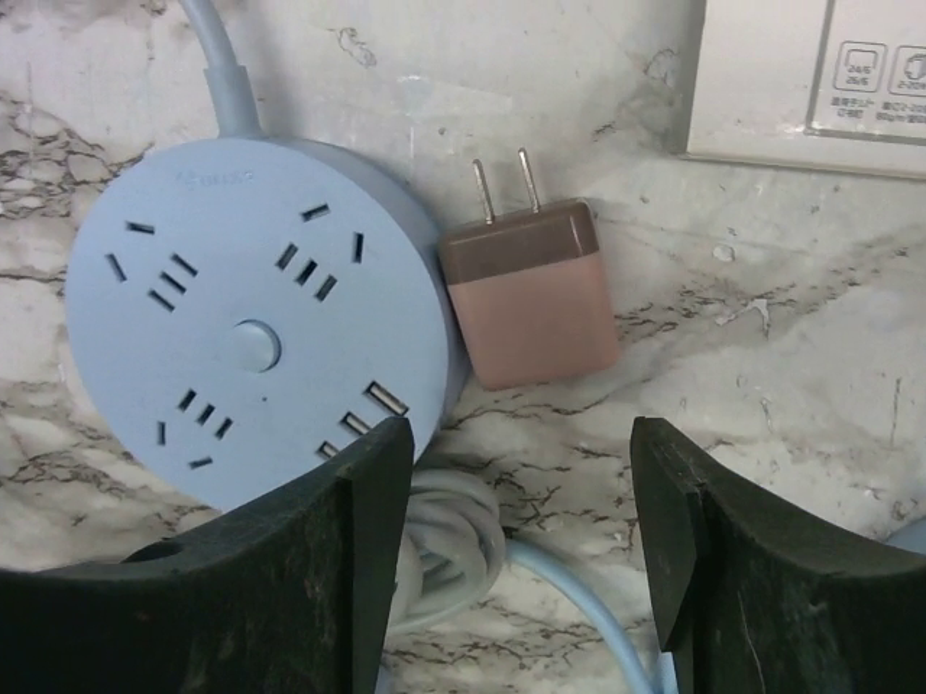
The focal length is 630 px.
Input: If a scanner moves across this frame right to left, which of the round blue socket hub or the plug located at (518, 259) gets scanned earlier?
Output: the plug
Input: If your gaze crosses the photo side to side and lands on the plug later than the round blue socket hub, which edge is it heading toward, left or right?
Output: right
